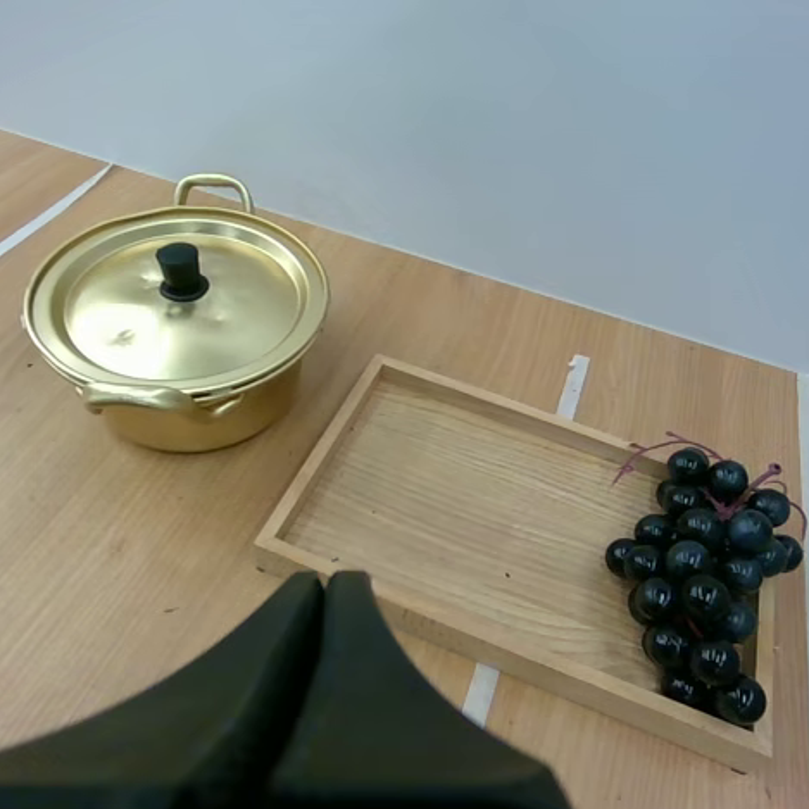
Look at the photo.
The true width of the gold pot is 170mm.
